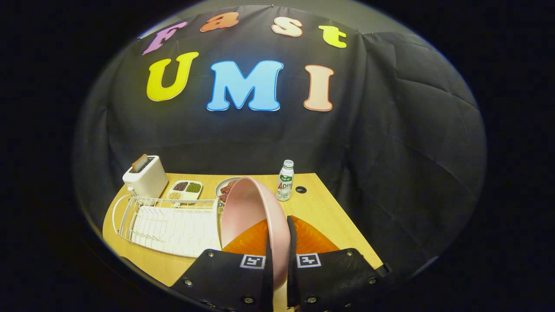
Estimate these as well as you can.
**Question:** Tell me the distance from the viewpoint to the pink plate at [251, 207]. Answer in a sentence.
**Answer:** The camera is separated from the pink plate at [251, 207] by 21.4 centimetres.

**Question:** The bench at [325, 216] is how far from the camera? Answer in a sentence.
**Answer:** The range from the camera to the bench at [325, 216] is 51.2 centimetres.

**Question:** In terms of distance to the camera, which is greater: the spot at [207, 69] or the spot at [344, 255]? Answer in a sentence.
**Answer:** Comparing the spot at [344, 255] and the spot at [207, 69], the more distant object is the spot at [207, 69].

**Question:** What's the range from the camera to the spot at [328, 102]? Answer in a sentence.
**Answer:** The spot at [328, 102] appears at a camera distance of 67.9 centimetres.

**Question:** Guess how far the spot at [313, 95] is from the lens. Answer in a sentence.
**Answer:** In camera coordinates, the spot at [313, 95] has a depth of 64.8 centimetres.

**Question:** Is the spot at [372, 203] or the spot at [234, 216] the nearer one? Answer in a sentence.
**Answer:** Of the spot at [372, 203] and the spot at [234, 216], nearest the camera position is the spot at [234, 216].

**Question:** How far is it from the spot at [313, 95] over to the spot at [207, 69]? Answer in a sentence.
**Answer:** Between the spot at [313, 95] and the spot at [207, 69], the distance is 56.2 centimetres.

